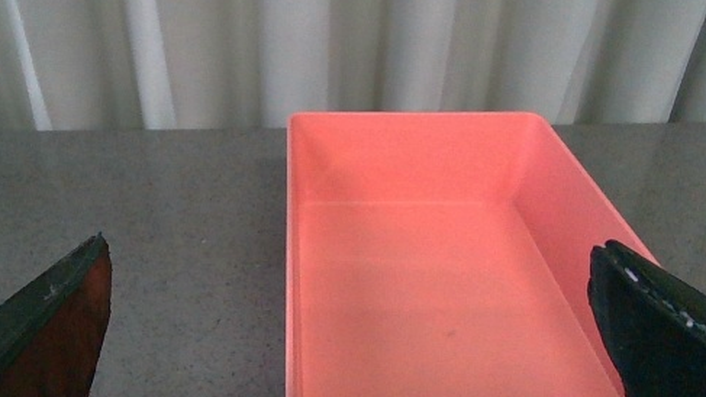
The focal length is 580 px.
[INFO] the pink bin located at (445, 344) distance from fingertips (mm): 379
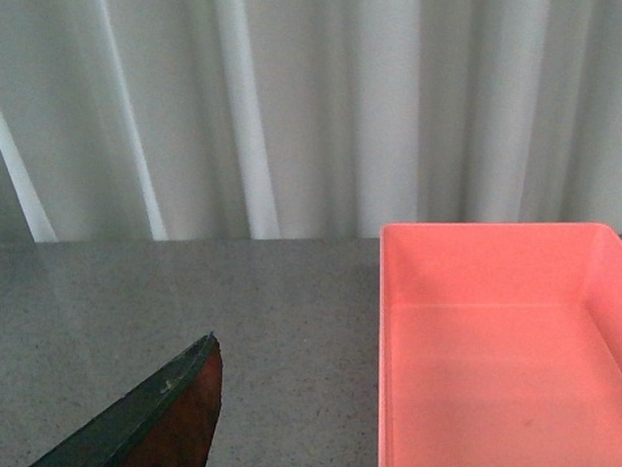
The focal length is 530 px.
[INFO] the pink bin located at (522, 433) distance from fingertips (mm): 381
